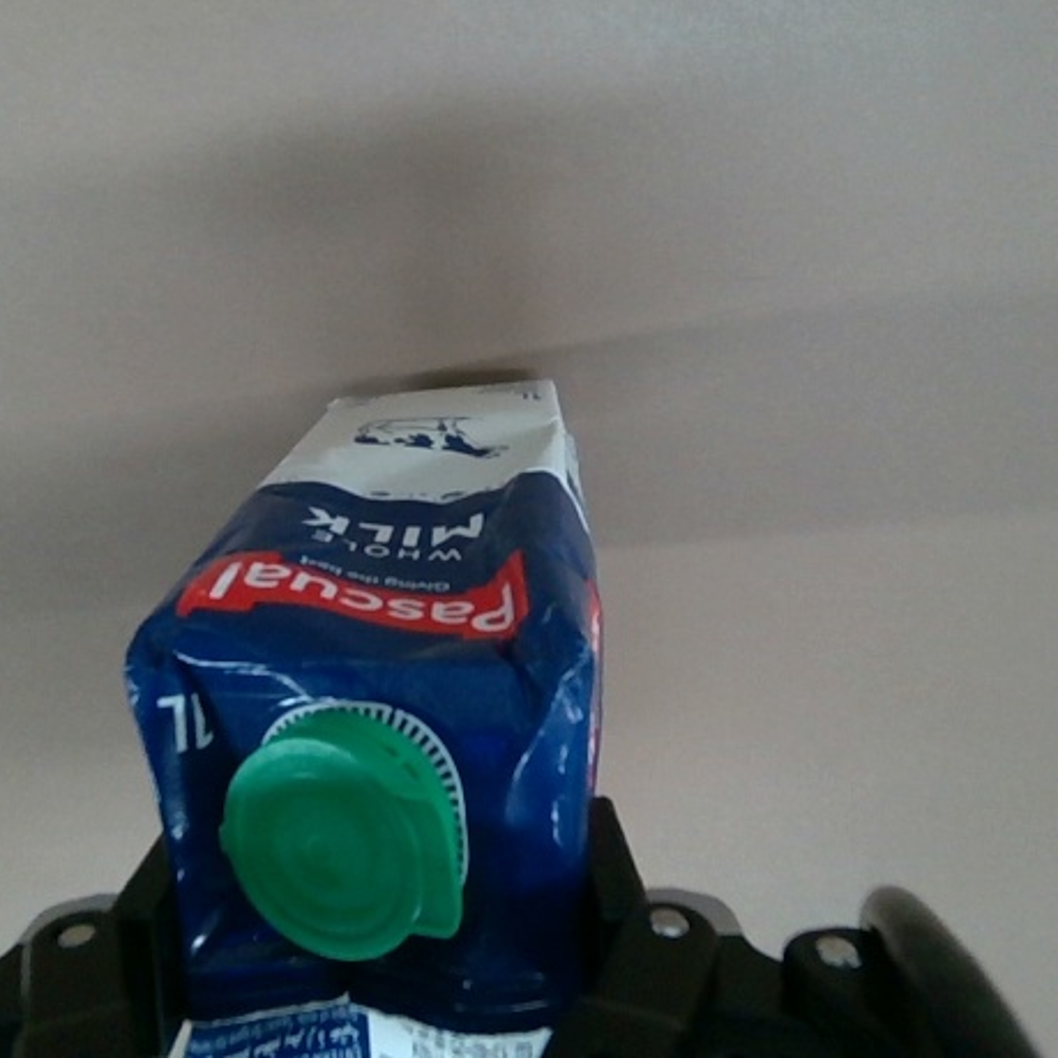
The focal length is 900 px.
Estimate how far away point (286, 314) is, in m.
0.31
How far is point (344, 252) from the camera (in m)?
0.30
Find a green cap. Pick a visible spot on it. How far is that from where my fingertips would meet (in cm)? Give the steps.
Where the fingertips would meet: pixel (396, 833), depth ≈ 16.4 cm
Green cap: pixel (339, 837), depth ≈ 11.5 cm
Ahead = object depth - fingertip depth = 11.5 - 16.4 = -4.9 cm
Right of the fingertips ≈ -0.4 cm
Down from the fingertips ≈ -1.7 cm
Distance = sqrt(ahead^2 + right^2 + down^2) = sqrt((-4.9)^2 + (-0.4)^2 + (-1.7)^2) = 5.2 cm
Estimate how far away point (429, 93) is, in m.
0.27
